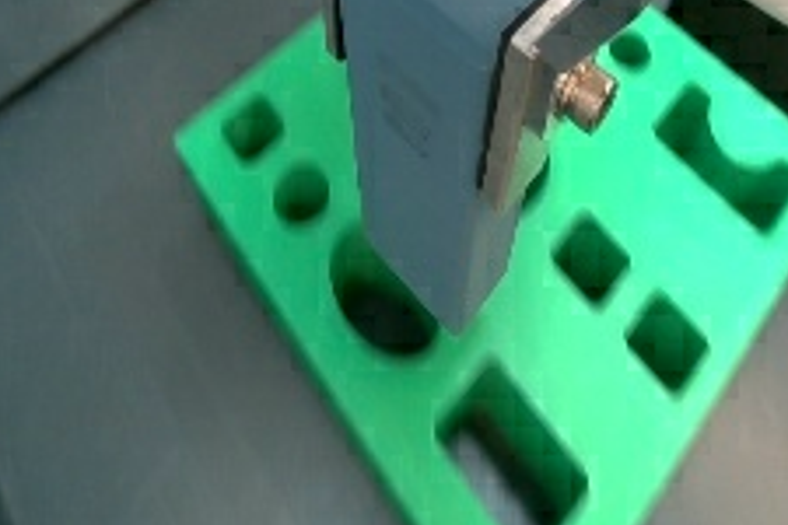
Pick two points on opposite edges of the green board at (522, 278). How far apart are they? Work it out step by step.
Actual size ≈ 24.1 cm
Edges: (331, 402), (778, 113)
Size in the image = √((778 − 331)² + (402 − 113)²) = 532 px
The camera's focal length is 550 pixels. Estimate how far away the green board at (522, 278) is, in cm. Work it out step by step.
Distance from the camera = focal length × actual size ÷ size in the image = 550 × 24.1 ÷ 532 = 24.9 cm
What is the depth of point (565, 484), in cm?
22.3
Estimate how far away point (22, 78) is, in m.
0.35
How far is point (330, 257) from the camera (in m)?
0.24
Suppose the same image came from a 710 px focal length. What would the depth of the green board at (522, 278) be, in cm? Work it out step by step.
Distance from the camera = focal length × actual size ÷ size in the image = 710 × 24.1 ÷ 532 = 32.2 cm
